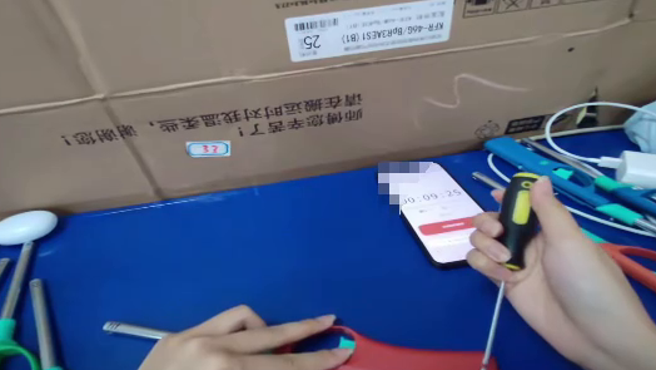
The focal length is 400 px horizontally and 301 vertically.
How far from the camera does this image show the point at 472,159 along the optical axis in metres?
0.486

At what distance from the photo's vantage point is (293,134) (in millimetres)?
411

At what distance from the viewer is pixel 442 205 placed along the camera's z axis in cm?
40.3

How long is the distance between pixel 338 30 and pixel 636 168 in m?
0.341

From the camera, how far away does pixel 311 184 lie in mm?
472

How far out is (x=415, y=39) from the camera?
34.3cm

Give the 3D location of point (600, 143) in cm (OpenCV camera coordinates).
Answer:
(36.5, -8.0, 57.0)

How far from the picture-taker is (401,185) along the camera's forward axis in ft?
1.412

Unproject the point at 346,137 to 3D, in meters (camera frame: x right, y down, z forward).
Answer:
(0.019, -0.071, 0.434)

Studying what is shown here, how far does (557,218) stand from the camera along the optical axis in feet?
0.830

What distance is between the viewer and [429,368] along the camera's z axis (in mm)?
270

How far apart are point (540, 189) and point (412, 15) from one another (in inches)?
8.26

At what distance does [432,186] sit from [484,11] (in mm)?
219

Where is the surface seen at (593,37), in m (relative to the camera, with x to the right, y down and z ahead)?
(0.261, -0.196, 0.398)

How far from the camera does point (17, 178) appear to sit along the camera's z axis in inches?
14.79
